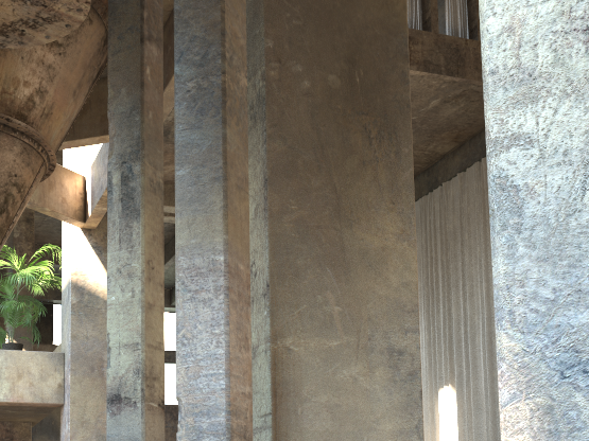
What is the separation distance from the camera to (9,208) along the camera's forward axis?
26.1 feet

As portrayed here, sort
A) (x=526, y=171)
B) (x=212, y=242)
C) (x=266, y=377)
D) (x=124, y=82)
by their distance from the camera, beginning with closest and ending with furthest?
(x=526, y=171) → (x=212, y=242) → (x=266, y=377) → (x=124, y=82)

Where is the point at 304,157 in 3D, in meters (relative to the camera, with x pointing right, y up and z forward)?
(0.06, 0.40, 6.36)

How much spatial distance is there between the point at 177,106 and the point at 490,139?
3.13 m

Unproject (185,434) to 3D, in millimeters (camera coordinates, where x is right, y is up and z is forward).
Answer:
(-580, -1127, 4860)

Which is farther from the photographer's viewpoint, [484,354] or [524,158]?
[484,354]

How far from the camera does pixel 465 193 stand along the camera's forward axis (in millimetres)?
19464

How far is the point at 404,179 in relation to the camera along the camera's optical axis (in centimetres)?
662

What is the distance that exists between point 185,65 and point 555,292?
11.6 ft

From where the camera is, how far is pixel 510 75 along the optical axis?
263 cm

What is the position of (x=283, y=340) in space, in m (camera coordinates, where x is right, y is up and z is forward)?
(-0.06, -0.75, 5.90)

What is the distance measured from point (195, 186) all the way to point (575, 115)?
302 centimetres

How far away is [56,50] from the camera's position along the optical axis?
314 inches

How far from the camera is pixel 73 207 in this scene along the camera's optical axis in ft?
40.8

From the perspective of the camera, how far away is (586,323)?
2358mm

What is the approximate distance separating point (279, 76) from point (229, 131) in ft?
4.02

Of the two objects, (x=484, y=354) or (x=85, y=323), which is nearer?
(x=85, y=323)

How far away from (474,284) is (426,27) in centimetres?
515

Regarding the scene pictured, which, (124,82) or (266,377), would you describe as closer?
(266,377)

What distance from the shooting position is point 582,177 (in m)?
2.47

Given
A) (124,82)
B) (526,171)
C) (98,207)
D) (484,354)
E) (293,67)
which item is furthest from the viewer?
(484,354)

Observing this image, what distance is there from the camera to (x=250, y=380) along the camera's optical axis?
16.8 ft

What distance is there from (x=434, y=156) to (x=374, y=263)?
1461 centimetres
